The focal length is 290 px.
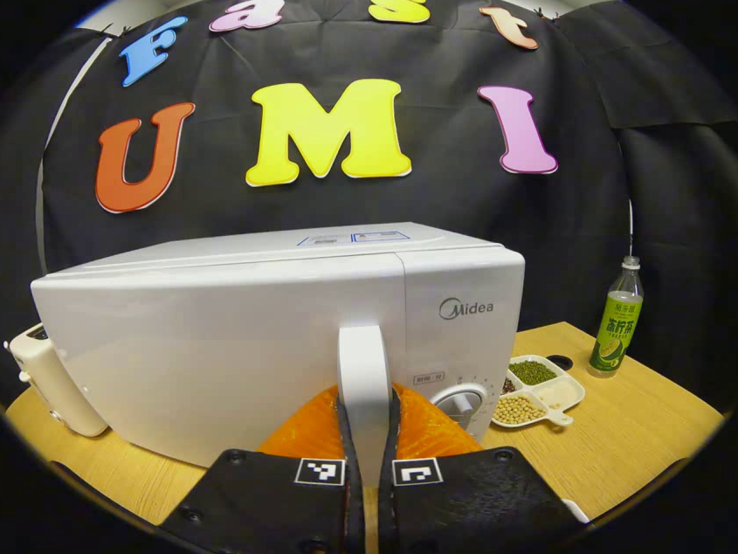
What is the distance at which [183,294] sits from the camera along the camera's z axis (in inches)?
4.66

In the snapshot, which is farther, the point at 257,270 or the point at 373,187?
the point at 373,187

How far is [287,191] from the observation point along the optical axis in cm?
50.0

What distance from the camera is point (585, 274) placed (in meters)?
0.546

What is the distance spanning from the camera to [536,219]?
1.800ft

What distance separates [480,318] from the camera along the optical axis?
0.139 m

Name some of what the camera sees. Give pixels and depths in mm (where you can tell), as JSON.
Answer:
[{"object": "white box-shaped microwave oven", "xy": [239, 333], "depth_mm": 125}, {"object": "light wooden table", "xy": [632, 420]}]

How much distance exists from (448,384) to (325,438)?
86 millimetres

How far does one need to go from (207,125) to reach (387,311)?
1.968 feet

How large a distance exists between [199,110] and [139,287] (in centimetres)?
57.0

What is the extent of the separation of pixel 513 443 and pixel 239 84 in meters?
0.839

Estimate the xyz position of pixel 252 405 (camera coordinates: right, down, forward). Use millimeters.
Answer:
(-68, 85, 138)

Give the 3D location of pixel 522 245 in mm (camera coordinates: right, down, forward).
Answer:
(346, -77, 558)

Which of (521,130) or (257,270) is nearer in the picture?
(257,270)

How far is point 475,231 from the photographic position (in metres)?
0.550

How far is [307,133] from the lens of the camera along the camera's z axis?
48.1 centimetres

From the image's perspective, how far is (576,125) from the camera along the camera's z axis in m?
0.485
